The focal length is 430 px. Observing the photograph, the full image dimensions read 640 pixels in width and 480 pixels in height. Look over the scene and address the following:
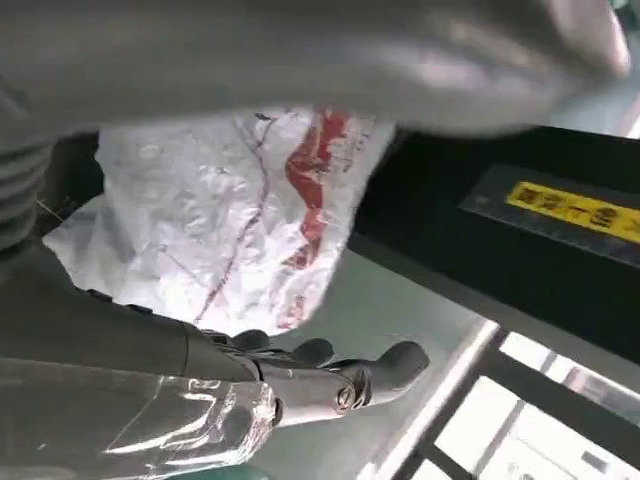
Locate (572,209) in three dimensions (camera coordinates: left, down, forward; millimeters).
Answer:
(-160, -19, 273)

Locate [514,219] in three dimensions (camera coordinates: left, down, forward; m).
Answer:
(-0.129, -0.014, 0.288)

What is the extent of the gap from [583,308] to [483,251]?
0.068 metres

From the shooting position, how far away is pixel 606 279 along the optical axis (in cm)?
23.8

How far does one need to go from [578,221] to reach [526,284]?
0.176 ft

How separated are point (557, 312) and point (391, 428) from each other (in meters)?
0.458

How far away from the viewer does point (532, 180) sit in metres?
0.301

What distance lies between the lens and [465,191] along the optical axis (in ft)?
1.051

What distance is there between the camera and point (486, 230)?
29.2 centimetres

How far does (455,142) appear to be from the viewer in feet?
1.168

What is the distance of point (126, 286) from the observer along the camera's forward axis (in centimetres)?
26.1

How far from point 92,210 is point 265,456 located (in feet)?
1.096

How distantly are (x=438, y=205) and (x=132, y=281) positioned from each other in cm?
21.8

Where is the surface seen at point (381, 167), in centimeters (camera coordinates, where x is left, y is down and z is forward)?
(-5.3, -6.3, 37.7)

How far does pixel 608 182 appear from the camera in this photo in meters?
0.273

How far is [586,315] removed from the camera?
0.232m

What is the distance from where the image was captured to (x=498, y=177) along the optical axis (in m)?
0.314

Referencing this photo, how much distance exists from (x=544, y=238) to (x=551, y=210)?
0.075 ft
